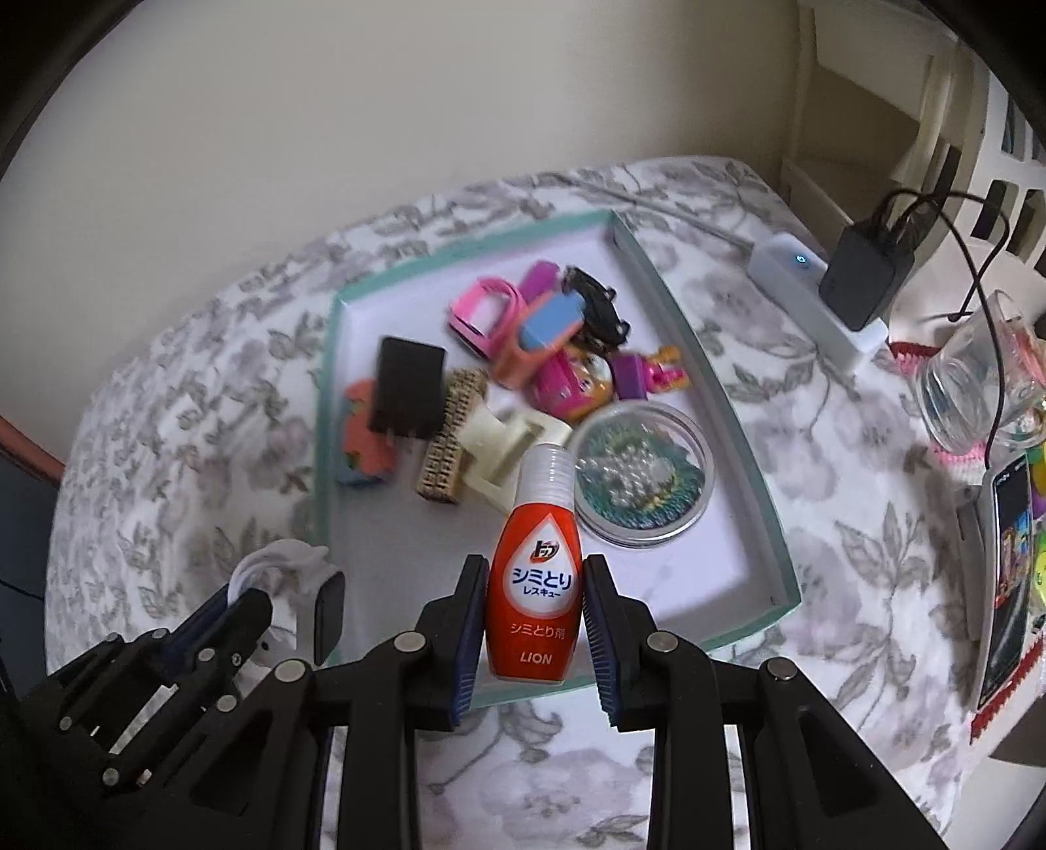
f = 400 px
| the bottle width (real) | 2.6 cm |
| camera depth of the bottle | 10.5 cm |
